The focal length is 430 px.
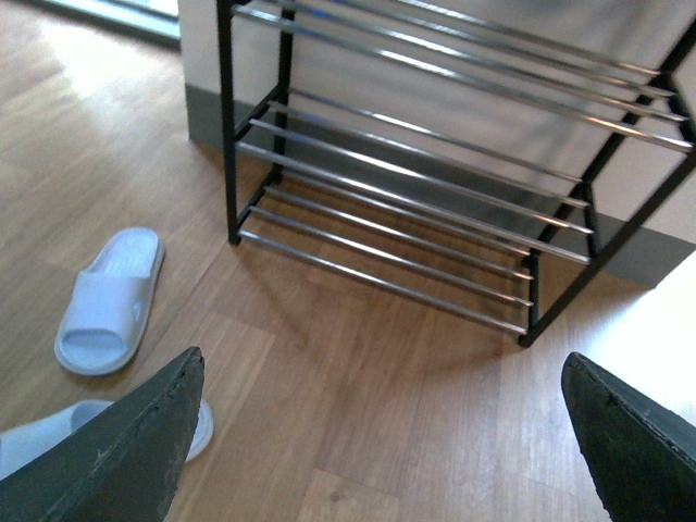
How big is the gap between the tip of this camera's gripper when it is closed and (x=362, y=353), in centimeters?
54.3

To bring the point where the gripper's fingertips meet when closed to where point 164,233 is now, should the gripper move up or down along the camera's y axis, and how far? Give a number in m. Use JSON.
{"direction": "up", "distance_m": 0.077}

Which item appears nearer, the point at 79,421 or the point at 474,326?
the point at 79,421

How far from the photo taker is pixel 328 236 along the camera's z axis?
2.466 ft

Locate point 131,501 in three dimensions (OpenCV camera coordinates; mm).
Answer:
(-36, 39, 72)

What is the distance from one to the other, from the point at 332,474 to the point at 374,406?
10.5 centimetres

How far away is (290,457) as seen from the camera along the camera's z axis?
0.525 meters

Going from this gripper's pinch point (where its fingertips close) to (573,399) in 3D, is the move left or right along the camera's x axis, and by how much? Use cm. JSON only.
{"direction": "right", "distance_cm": 4.1}

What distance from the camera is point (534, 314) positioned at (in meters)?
0.688

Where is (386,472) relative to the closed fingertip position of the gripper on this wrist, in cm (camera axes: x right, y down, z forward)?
(3.9, 23.1, 43.0)

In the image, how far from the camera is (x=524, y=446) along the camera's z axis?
57.6 centimetres

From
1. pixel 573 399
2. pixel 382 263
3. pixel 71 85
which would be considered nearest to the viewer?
pixel 573 399

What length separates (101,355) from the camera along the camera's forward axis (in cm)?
55.4

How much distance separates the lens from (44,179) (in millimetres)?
759

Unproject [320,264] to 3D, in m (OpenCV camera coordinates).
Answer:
(-0.047, -0.002, 0.726)

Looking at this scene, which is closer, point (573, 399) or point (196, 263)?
point (573, 399)

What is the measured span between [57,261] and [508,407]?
0.701 m

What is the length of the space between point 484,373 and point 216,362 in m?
0.385

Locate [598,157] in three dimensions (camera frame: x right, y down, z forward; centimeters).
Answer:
(36.2, -15.8, 62.2)

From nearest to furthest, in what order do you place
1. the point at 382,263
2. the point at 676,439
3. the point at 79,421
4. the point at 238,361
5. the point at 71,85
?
the point at 676,439 < the point at 79,421 < the point at 238,361 < the point at 382,263 < the point at 71,85

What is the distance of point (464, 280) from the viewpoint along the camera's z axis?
0.740 m

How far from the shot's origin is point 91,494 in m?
0.062

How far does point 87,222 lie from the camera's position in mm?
711

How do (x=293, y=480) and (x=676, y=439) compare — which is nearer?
(x=676, y=439)

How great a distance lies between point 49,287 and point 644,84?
0.831 m

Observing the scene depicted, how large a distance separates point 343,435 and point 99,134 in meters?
0.760

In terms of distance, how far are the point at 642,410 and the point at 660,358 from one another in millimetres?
781
